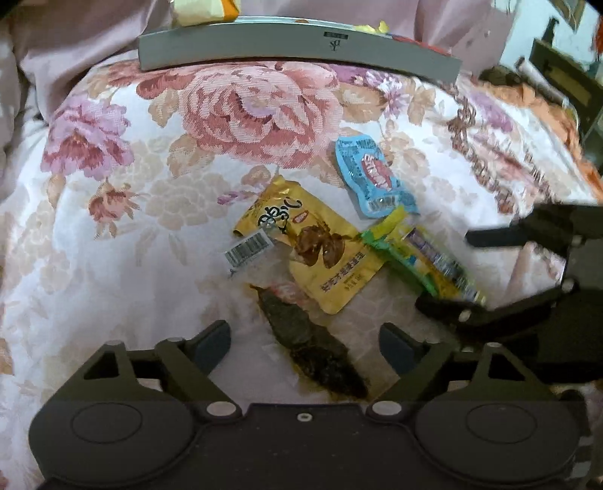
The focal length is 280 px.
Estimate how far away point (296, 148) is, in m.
0.238
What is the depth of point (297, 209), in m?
0.198
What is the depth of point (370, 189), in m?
0.222
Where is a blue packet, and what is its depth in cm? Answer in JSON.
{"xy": [372, 181], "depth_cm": 22.7}
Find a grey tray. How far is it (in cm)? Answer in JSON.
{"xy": [301, 49], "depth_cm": 20.9}
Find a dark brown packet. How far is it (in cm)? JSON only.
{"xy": [312, 346], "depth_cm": 14.7}
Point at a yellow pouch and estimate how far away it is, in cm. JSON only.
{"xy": [320, 256], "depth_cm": 18.5}
